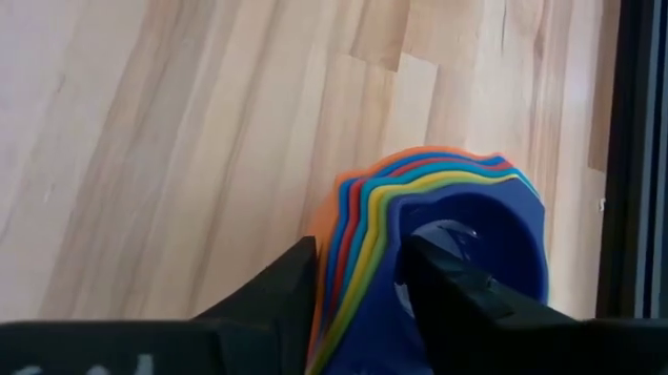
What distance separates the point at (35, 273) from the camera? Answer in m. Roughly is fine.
about 0.11 metres
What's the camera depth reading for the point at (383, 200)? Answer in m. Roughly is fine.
about 0.09 metres
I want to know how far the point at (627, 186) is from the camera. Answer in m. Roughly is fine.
about 0.18 metres
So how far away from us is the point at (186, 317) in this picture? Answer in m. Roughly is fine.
about 0.12 metres
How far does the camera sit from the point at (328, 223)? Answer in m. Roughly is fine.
about 0.11 metres
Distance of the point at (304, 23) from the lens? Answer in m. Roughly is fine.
about 0.14 metres
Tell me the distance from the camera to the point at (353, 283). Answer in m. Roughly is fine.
about 0.09 metres
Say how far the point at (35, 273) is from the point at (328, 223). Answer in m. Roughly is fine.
about 0.10 metres
